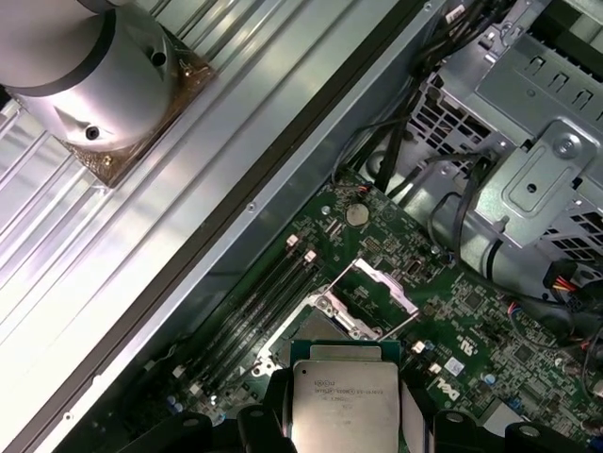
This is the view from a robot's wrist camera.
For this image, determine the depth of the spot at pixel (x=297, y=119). I'd say 18.8 cm.
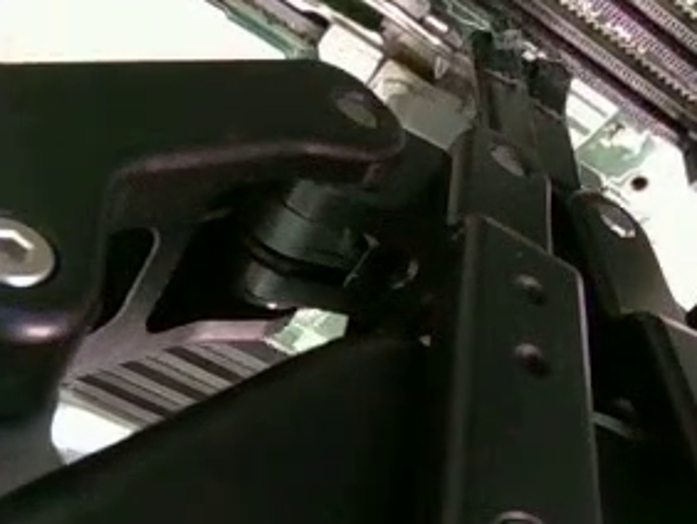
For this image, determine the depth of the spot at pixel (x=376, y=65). I'd say 15.1 cm.
